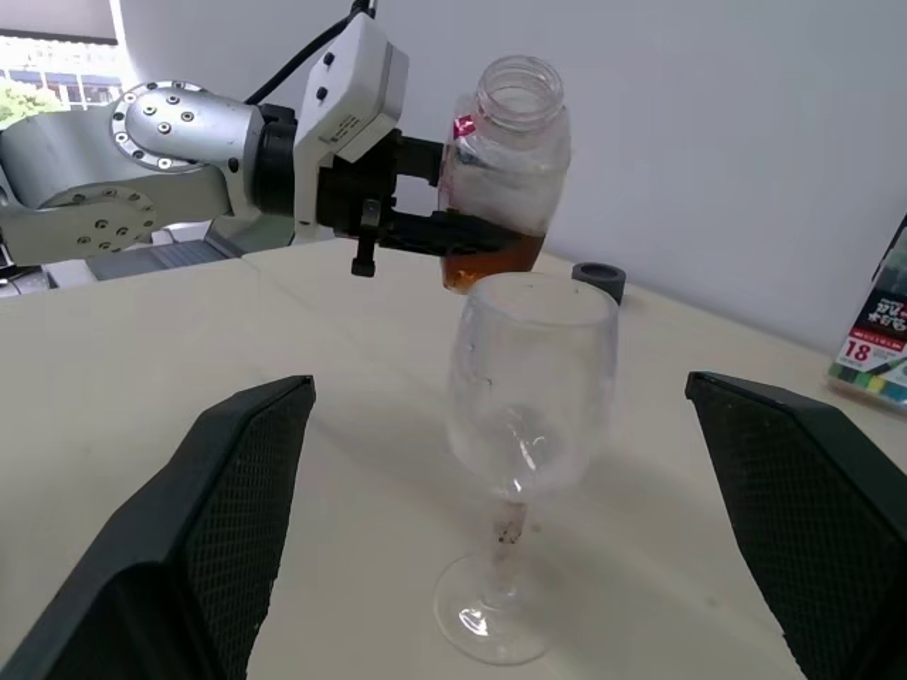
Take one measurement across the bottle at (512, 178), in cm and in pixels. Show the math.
True size ≈ 5.8 cm
Edge pixels: (443, 161), (560, 191)
Apparent size = √((560 - 443)² + (191 - 161)²) = 121 px
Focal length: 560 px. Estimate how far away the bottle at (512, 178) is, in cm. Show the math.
Depth = focal length · true size / apparent size = 560 · 5.8 / 121 = 26.8 cm
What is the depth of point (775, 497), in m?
0.077
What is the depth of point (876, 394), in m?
0.472
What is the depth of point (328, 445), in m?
0.385
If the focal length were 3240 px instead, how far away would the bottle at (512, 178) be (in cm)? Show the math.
Depth = focal length · true size / apparent size = 3240 · 5.8 / 121 = 155.3 cm
